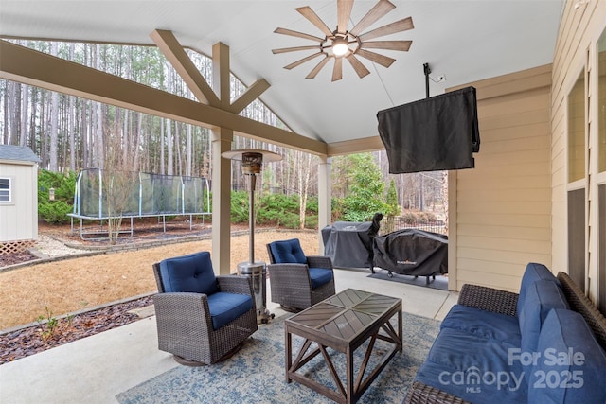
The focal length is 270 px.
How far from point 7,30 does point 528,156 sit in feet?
20.4

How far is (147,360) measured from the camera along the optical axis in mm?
2404

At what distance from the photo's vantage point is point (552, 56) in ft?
11.4

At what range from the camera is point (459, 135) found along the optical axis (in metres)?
3.27

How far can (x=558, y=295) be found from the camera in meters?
1.61

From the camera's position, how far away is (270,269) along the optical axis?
3561 millimetres

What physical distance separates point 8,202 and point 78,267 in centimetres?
144

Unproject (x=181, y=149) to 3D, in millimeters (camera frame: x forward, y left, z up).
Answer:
(5910, 2678, 1146)

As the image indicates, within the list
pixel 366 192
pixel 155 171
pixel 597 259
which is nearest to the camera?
pixel 597 259

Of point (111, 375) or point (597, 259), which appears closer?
point (597, 259)

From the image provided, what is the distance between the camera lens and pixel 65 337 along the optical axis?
2.84 meters

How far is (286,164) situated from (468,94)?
7568mm

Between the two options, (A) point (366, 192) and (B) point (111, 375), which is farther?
(A) point (366, 192)

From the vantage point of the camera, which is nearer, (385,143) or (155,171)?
(385,143)

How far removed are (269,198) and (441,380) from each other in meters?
7.98

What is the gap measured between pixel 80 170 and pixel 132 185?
95 centimetres

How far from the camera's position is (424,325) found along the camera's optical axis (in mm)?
3086

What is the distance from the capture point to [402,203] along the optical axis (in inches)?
469

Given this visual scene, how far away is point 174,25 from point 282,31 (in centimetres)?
171

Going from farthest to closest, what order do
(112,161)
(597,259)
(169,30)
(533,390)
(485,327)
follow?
(112,161) > (169,30) > (485,327) > (597,259) > (533,390)

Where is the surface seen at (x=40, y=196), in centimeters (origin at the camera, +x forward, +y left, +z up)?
(339, 332, 7)

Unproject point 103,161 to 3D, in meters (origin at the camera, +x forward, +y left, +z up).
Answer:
(4.41, 3.27, 0.67)

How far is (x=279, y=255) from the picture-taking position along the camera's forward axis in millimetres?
3713
